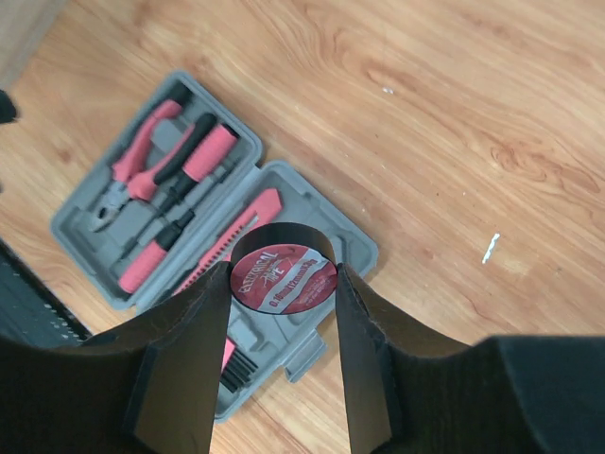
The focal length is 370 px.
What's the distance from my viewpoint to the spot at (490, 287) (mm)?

288 millimeters

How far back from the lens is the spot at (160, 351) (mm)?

69 millimeters

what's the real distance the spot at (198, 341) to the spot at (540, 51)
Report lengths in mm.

340 millimeters

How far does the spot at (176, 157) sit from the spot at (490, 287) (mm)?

285 millimeters

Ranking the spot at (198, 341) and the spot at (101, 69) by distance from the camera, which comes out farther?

the spot at (101, 69)

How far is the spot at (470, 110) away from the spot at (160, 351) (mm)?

309 millimeters

